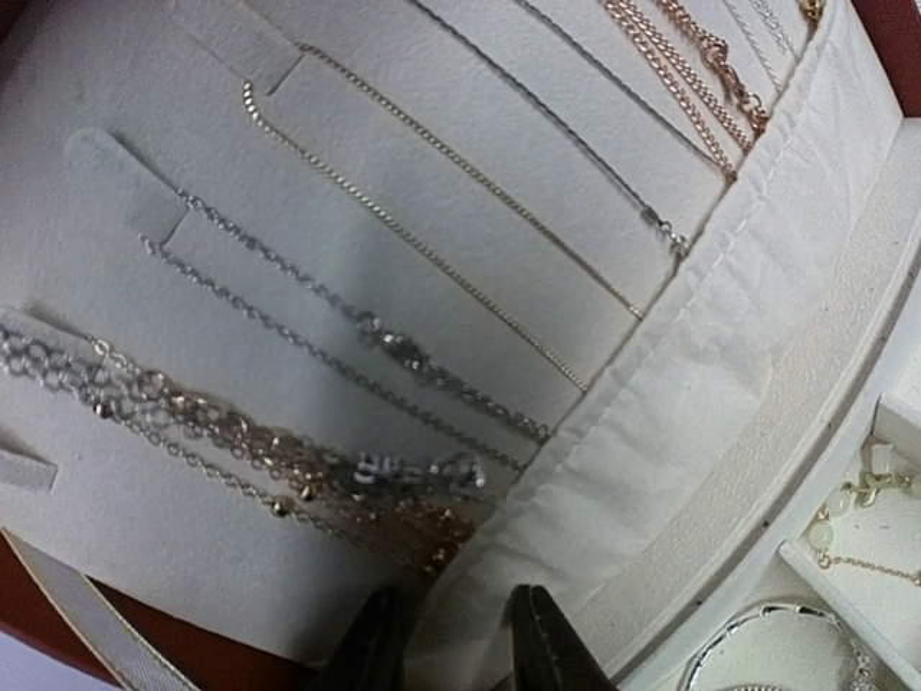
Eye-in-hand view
the jewelry at (400,349) relative to the jaws, all three axes please
left by 1.0 cm, up by 5.6 cm, forward by 0.7 cm
